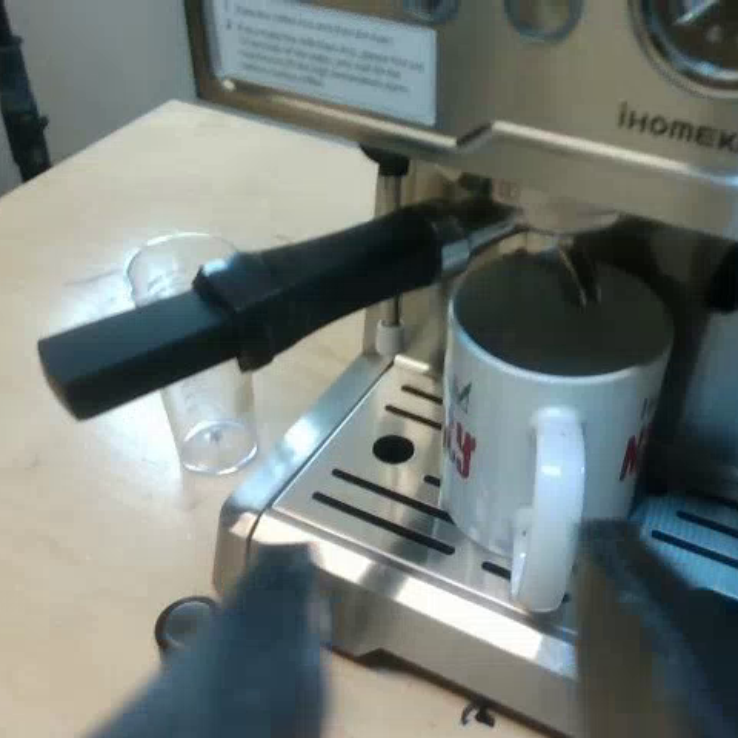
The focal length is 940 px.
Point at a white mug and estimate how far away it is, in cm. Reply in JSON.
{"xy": [552, 377], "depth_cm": 30.9}
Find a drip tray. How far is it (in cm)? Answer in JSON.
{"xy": [420, 595], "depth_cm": 35.6}
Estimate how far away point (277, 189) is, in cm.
69.9
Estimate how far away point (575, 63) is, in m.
0.226
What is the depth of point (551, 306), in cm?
33.4
